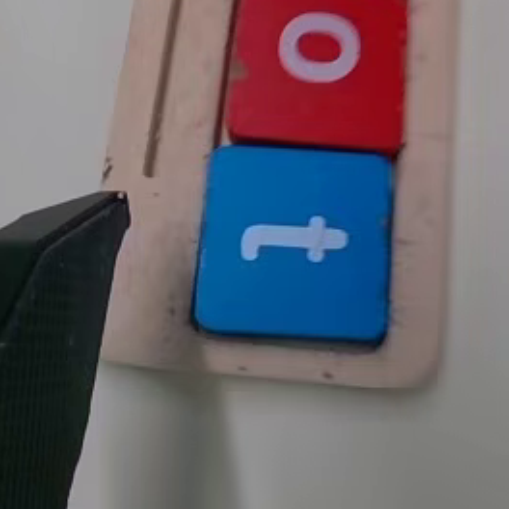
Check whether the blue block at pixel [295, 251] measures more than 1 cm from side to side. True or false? true
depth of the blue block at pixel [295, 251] 129 mm
